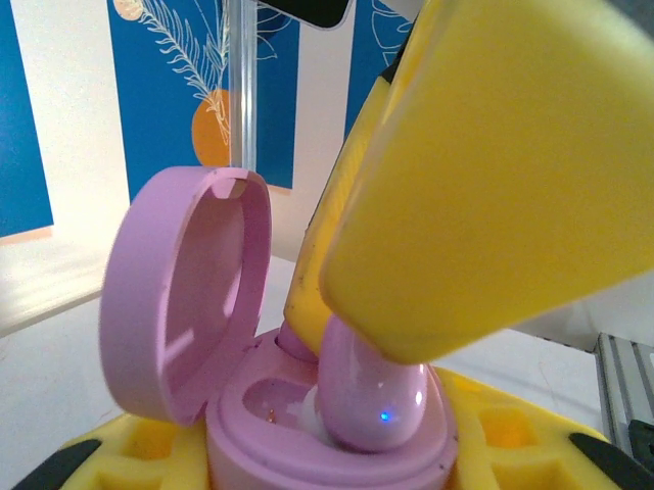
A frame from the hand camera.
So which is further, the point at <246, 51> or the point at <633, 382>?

point at <246, 51>

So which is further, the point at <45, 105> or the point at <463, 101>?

point at <45, 105>

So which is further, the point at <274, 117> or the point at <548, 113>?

point at <274, 117>

